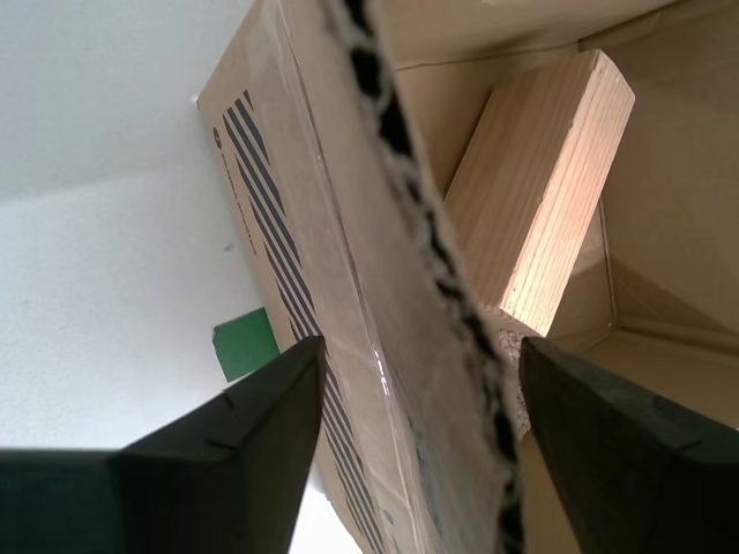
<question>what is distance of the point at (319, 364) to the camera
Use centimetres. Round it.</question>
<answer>~9 centimetres.</answer>
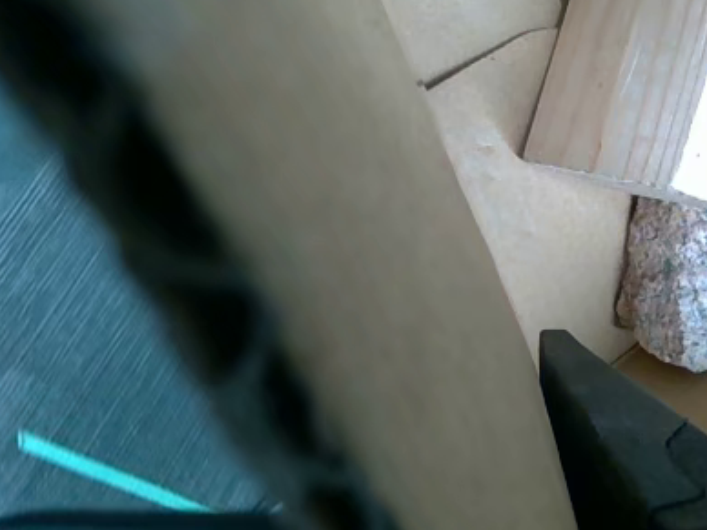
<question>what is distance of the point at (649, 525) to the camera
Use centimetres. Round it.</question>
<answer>~6 centimetres.</answer>
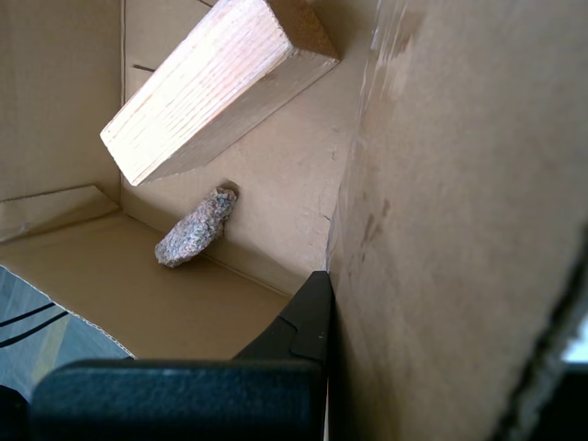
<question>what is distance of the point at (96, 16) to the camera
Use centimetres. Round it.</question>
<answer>~25 centimetres.</answer>
